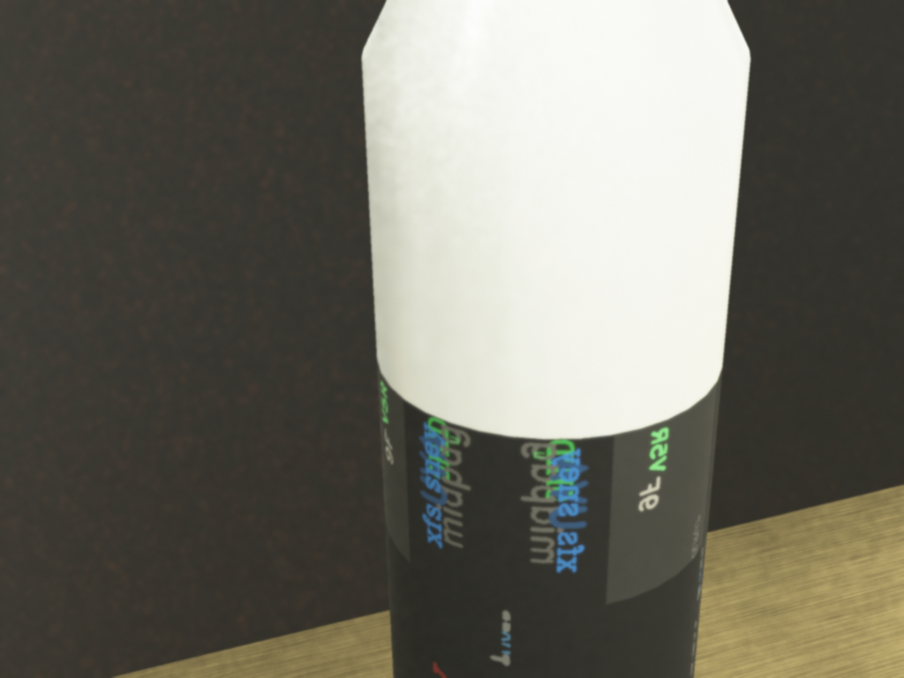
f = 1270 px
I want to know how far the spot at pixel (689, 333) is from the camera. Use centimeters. around 28.9 centimeters
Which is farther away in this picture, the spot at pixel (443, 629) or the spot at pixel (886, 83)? the spot at pixel (886, 83)
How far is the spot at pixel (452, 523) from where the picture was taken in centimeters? around 30.9 centimeters
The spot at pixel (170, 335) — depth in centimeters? around 77.0 centimeters
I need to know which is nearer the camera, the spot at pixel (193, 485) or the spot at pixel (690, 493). the spot at pixel (690, 493)
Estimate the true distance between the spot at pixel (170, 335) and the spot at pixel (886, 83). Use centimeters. around 50.8 centimeters
